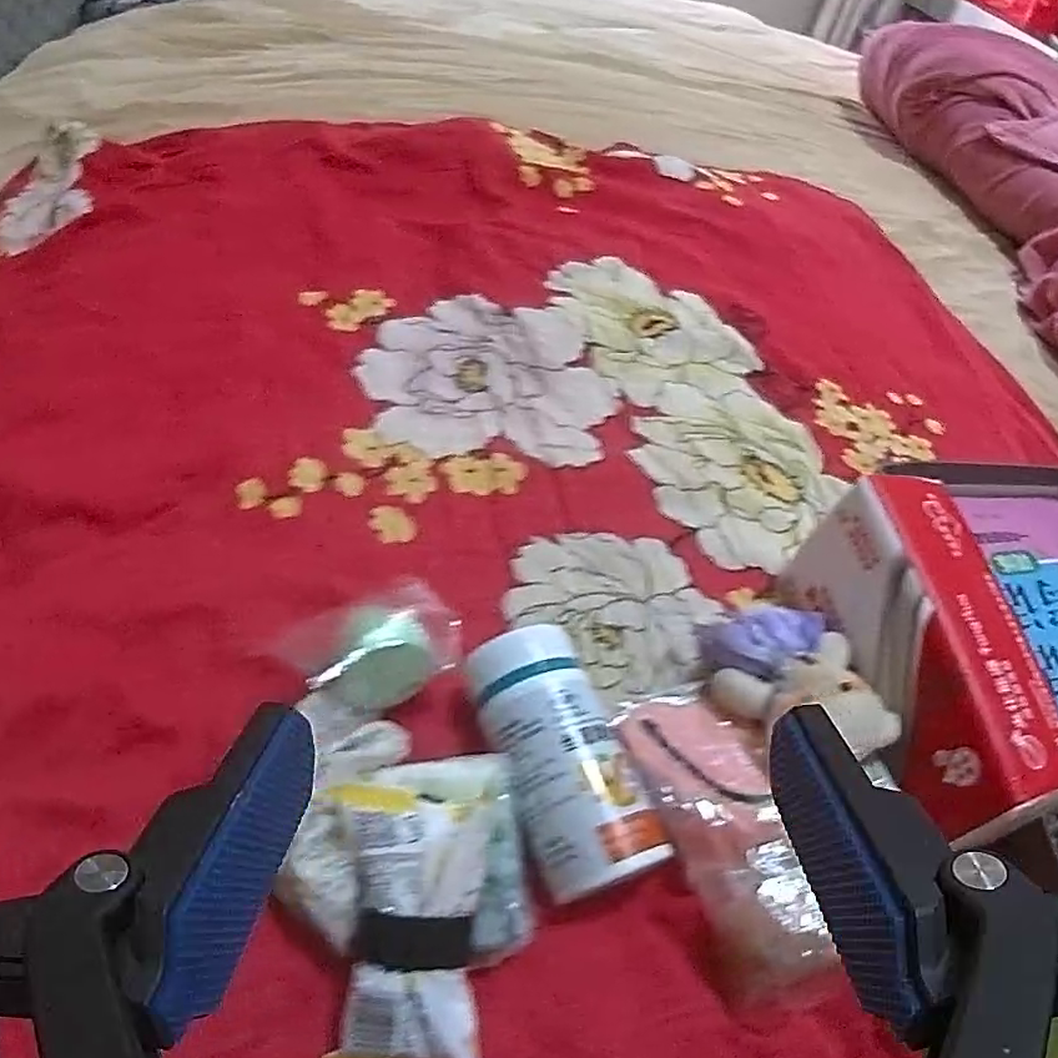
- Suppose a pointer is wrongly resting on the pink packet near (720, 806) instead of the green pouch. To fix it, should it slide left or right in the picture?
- Left.
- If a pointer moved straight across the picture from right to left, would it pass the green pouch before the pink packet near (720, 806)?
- No.
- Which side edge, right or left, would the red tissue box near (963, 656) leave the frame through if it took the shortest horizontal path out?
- Right.
